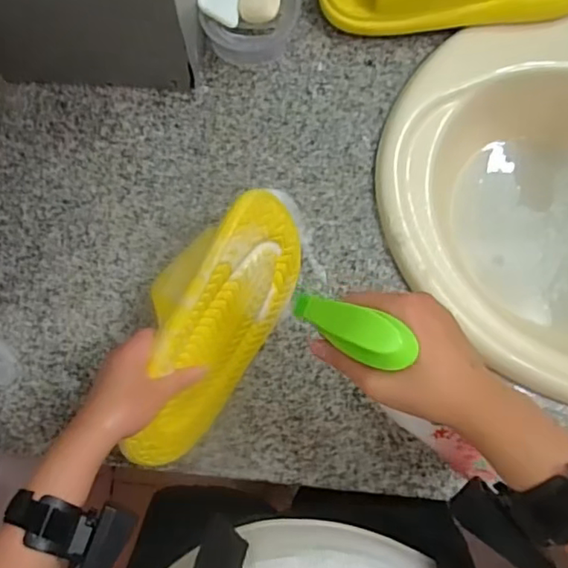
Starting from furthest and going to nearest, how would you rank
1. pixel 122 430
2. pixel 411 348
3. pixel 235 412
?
1. pixel 235 412
2. pixel 122 430
3. pixel 411 348

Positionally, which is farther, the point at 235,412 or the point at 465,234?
the point at 465,234

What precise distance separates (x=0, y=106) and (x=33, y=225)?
0.474ft

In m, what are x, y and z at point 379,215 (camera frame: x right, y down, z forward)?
(0.096, -0.070, 0.606)

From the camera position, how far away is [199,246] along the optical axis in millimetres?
501

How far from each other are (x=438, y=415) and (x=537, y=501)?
0.243 ft

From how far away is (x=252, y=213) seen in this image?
1.643 ft

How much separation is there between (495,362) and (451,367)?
21.8 centimetres

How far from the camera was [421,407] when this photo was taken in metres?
0.394

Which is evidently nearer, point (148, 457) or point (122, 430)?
point (122, 430)

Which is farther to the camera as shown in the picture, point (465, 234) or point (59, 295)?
point (465, 234)

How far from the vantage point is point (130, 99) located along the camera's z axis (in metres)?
0.626

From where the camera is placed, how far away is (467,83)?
0.625 m

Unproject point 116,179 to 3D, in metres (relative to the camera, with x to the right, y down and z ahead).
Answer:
(-0.185, -0.115, 0.609)

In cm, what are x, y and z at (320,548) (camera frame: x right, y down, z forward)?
(2.5, 18.8, 40.2)

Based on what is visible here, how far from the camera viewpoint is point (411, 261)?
23.24 inches

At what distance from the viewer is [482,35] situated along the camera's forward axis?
629mm

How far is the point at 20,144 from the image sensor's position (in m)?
0.611

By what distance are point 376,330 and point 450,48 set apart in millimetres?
385

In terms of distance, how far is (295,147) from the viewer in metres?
0.624

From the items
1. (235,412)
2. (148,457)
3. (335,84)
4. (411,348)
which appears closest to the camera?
(411,348)

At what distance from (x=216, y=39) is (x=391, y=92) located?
0.196 meters

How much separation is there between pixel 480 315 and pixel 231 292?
0.260 meters
